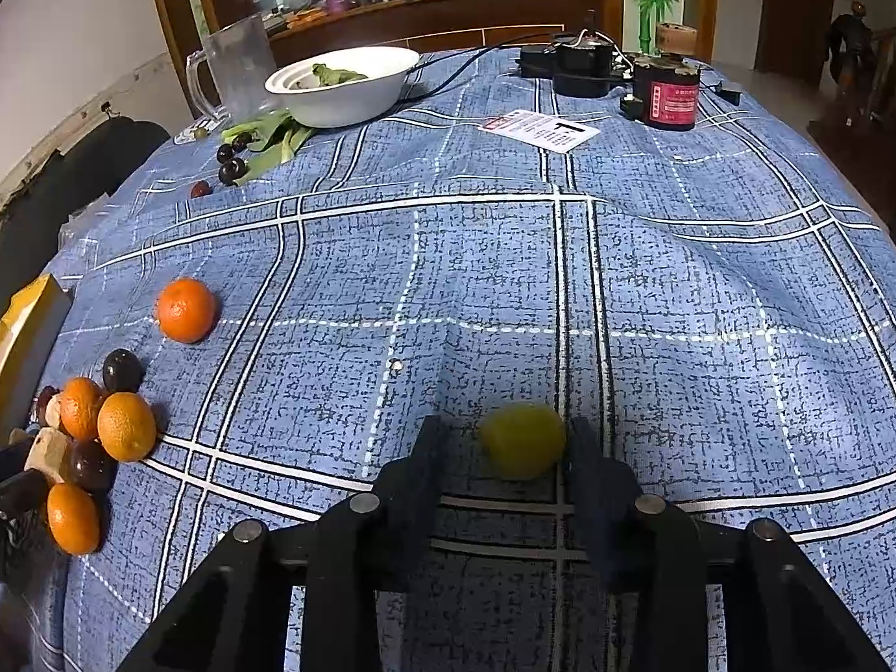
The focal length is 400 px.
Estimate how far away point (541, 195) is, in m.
0.188
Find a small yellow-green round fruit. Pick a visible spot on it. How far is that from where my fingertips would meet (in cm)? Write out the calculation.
Where the fingertips would meet: at (505, 432), depth ≈ 12.9 cm
Small yellow-green round fruit: at (521, 440), depth ≈ 11.0 cm
Ahead = object depth − fingertip depth = 11.0 − 12.9 = -1.9 cm
Right of the fingertips ≈ 0.5 cm
Down from the fingertips ≈ -0.3 cm
Total distance = √(ahead² + right² + down²) = √((-1.9)² + 0.5² + (-0.3)²) = 2.0 cm
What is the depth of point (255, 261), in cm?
20.5
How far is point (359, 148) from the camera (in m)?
0.278
